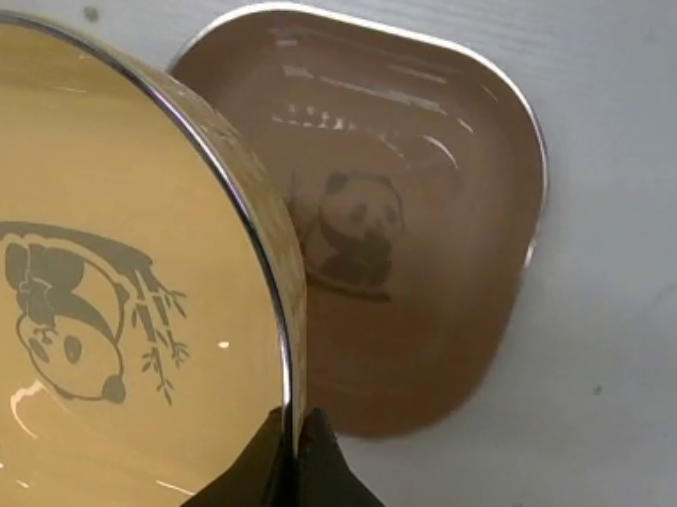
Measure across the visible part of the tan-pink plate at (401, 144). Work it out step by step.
True size: about 15.7 cm
Opposite edges: (317, 11), (476, 386)
Apparent size = sqrt((476 - 317)^2 + (386 - 11)^2) = 407 px
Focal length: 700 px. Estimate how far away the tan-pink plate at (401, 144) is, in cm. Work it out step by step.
Depth = focal length * true size / apparent size = 700 * 15.7 / 407 = 27.0 cm
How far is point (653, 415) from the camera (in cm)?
27.8
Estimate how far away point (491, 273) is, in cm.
27.4
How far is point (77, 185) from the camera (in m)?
0.169
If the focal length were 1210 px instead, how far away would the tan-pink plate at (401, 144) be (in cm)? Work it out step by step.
Depth = focal length * true size / apparent size = 1210 * 15.7 / 407 = 46.7 cm
